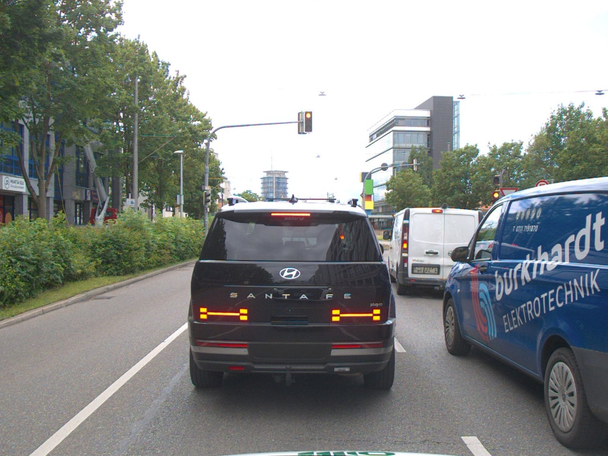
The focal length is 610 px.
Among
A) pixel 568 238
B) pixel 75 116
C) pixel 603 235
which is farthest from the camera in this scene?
pixel 75 116

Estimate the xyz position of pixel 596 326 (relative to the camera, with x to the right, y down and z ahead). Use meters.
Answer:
(1.93, 0.62, 4.01)

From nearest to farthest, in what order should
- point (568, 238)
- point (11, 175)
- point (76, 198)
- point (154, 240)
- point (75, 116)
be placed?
1. point (568, 238)
2. point (154, 240)
3. point (75, 116)
4. point (11, 175)
5. point (76, 198)

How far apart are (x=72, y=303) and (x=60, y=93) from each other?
59.2ft

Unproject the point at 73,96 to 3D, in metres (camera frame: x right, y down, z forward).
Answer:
(-10.13, -5.52, 27.19)

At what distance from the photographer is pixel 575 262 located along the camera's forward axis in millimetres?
4372

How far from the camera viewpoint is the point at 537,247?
17.1ft

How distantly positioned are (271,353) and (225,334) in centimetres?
39

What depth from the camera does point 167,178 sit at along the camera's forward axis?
165 ft

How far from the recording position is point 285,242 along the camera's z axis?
273 inches

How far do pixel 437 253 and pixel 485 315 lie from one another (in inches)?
278

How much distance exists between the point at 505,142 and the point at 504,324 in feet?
187

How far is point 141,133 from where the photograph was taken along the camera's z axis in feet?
145

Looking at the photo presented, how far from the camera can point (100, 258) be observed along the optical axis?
17162mm

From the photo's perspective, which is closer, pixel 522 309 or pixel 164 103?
pixel 522 309

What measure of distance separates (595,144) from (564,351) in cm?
4456

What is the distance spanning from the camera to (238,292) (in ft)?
16.0

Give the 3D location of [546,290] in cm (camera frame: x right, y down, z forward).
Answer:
(190, 47, 479)

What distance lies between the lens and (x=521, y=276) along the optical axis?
5292 millimetres

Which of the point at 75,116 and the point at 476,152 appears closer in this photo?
the point at 75,116

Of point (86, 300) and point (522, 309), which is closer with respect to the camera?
point (522, 309)

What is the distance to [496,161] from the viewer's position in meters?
58.8

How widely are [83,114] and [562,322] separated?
26.9 m
